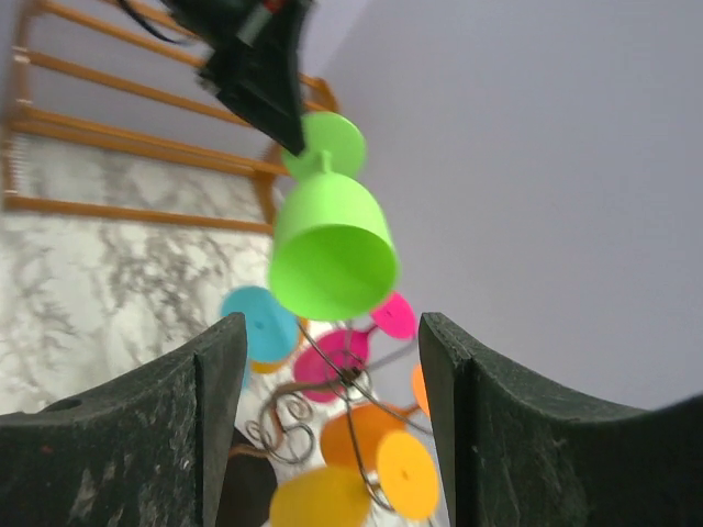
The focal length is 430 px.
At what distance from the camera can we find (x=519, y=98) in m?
0.692

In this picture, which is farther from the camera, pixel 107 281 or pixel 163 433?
pixel 107 281

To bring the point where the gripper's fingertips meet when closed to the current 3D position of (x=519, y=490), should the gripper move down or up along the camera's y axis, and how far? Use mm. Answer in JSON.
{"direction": "down", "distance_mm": 18}

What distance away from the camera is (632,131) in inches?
23.13

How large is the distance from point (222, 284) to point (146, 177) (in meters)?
0.265

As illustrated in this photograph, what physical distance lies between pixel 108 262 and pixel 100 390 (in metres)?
0.701

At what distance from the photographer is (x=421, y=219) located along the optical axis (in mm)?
825

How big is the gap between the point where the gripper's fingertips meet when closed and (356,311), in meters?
0.134

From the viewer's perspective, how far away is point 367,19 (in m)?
0.896

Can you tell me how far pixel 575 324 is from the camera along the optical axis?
0.647 metres

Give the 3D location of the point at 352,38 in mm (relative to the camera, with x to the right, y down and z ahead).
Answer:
(-3, -488, 925)

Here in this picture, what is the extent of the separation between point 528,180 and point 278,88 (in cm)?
48.6

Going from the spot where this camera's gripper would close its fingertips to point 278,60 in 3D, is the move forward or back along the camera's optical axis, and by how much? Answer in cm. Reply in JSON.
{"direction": "forward", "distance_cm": 17.6}

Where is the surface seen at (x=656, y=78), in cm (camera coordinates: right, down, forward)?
(40.0, -24.7, 56.4)

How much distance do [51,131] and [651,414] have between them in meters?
0.919

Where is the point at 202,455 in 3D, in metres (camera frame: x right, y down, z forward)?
(-0.035, 0.044, 0.100)

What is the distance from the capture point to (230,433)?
12.3 cm

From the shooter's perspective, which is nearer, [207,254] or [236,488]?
[236,488]

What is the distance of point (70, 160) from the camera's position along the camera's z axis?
29.70 inches

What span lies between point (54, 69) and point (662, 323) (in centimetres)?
94.7

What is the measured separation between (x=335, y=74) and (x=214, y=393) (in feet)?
3.179

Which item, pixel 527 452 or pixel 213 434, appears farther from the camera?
pixel 213 434

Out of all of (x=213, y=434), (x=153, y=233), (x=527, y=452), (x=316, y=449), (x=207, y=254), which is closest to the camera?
(x=527, y=452)

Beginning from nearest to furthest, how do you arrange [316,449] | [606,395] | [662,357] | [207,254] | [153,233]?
[662,357]
[606,395]
[316,449]
[153,233]
[207,254]

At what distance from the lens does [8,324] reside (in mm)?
555

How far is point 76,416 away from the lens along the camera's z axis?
0.210 ft

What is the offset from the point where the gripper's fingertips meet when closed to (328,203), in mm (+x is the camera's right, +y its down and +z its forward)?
(-8, -56, 114)
